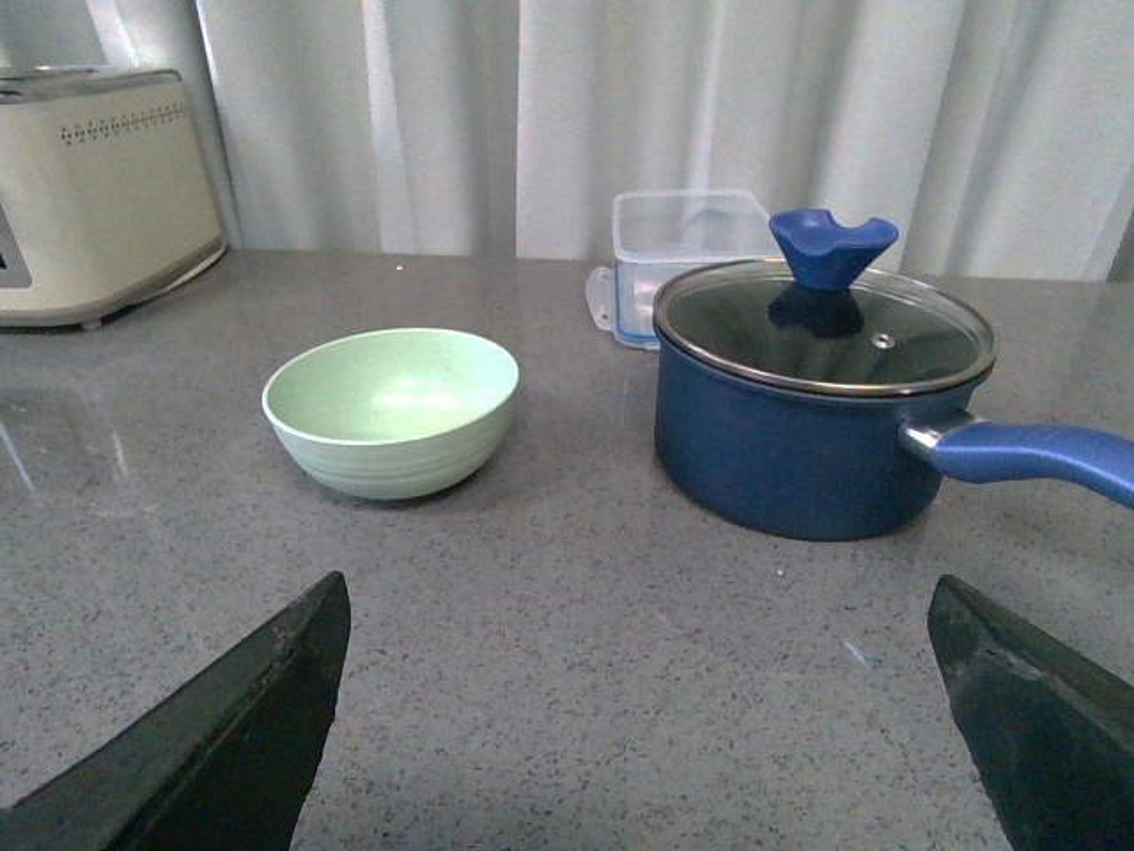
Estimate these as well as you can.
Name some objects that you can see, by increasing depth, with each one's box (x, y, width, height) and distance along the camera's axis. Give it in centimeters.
- blue pot with lid: [654, 209, 480, 332]; 30.0 cm
- light green bowl: [262, 328, 257, 172]; 43.6 cm
- beige toaster: [0, 67, 227, 259]; 57.1 cm
- clear plastic container: [586, 190, 195, 159]; 71.5 cm

